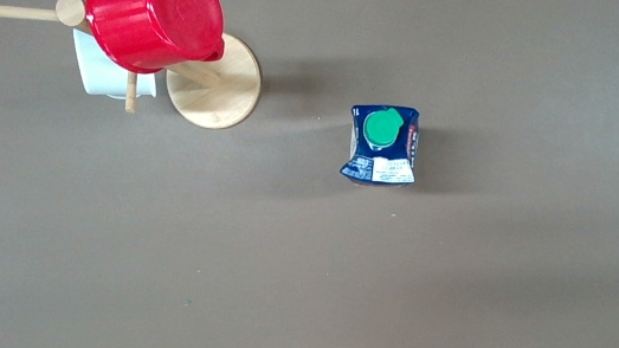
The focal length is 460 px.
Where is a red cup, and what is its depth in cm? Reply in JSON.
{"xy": [153, 14], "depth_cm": 30.9}
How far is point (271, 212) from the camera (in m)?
0.64
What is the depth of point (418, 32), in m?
0.59
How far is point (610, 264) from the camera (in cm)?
63.2
